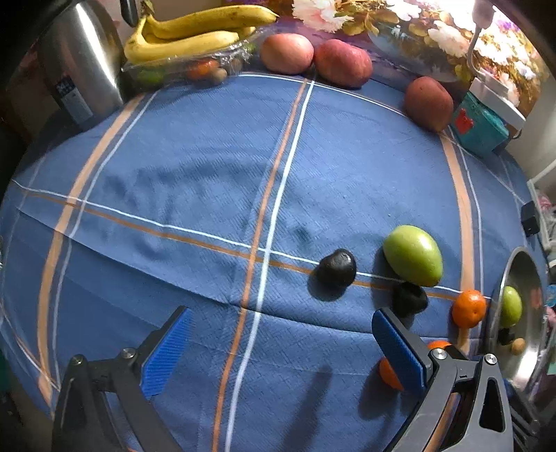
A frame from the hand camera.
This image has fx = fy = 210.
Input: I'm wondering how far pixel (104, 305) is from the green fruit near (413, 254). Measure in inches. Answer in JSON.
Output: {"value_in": 9.4}
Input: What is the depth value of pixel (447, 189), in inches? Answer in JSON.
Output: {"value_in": 7.1}
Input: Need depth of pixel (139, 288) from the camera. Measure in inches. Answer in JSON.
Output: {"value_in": 5.2}
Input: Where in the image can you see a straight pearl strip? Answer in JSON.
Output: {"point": null}
